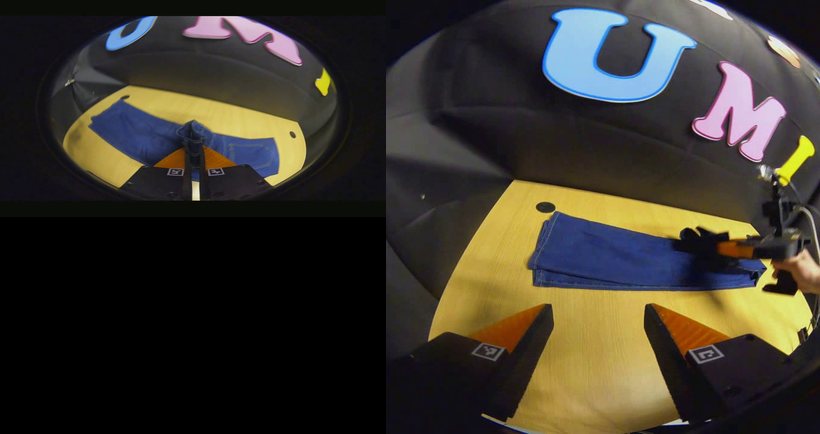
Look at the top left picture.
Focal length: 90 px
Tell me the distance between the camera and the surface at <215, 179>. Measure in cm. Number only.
5.5

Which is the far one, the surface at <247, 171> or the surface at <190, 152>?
surface at <190, 152>

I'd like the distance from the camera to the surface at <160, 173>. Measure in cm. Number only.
6.1

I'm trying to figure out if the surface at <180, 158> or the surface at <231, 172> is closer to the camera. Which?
surface at <231, 172>

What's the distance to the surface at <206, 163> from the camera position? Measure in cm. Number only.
9.1

